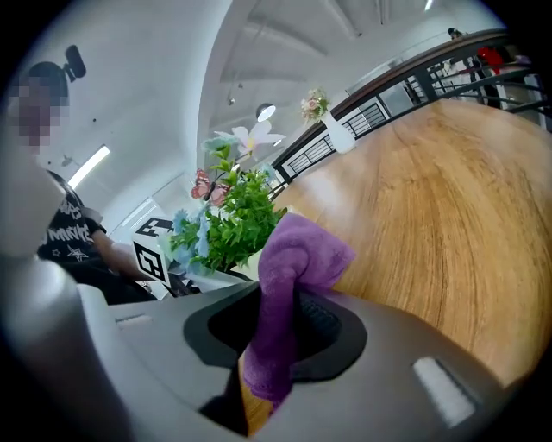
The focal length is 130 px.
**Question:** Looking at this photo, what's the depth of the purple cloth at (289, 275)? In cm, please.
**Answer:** 9.7 cm

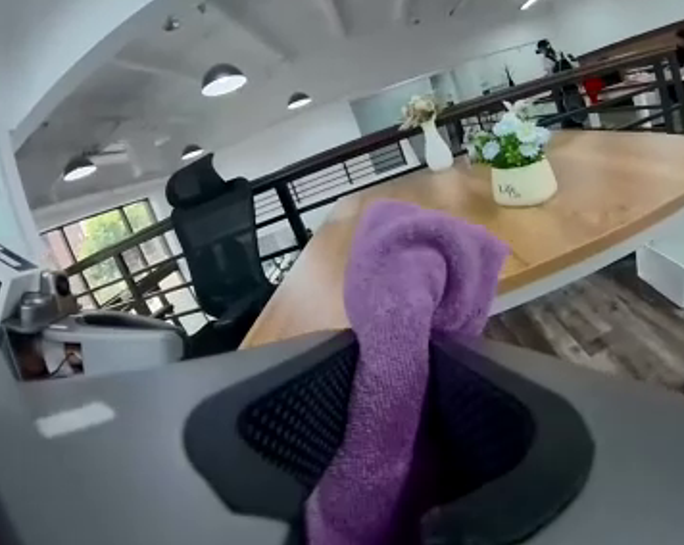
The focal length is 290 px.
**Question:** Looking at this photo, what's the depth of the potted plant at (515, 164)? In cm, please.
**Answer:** 43.5 cm

